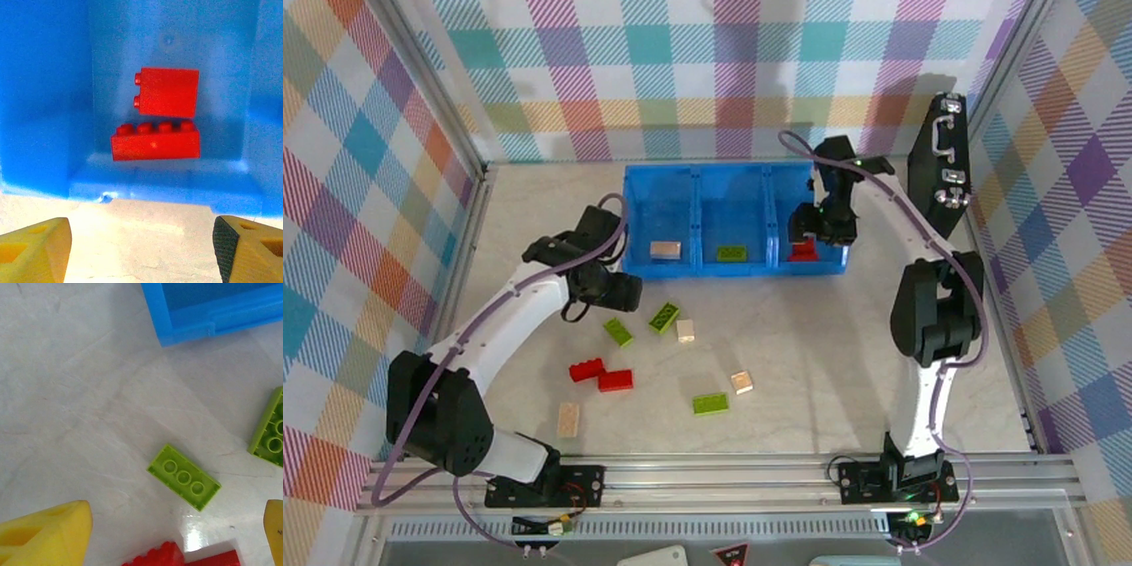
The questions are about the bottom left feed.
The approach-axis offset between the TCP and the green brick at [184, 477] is 102 millimeters.
